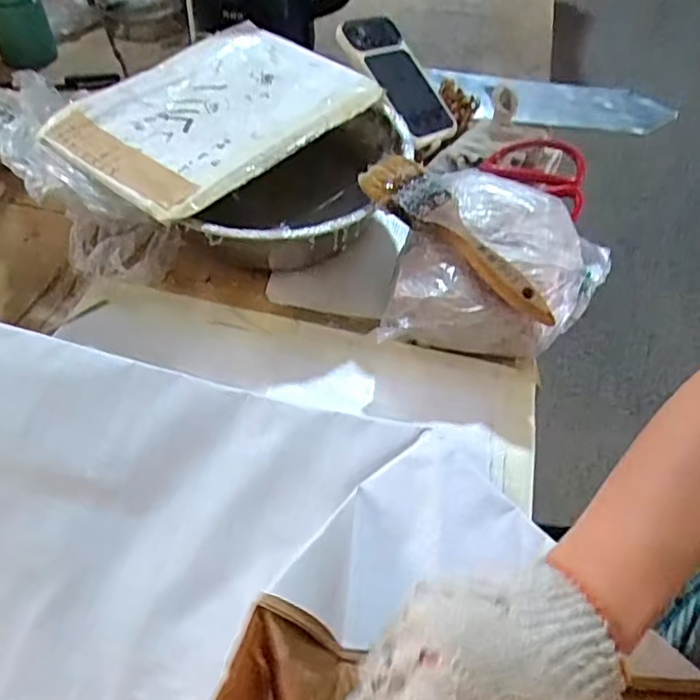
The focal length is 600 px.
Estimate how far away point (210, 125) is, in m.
0.515
